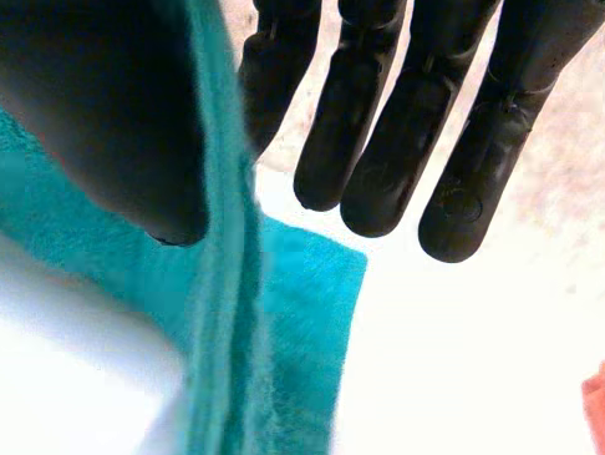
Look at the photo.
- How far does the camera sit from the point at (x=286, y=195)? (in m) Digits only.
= 0.529
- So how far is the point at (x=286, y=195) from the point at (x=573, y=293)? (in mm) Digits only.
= 336
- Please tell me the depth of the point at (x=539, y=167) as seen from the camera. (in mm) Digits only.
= 520
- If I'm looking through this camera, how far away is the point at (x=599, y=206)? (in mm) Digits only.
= 513
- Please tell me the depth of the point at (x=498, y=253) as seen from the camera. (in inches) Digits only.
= 21.8
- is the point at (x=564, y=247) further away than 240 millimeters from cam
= yes
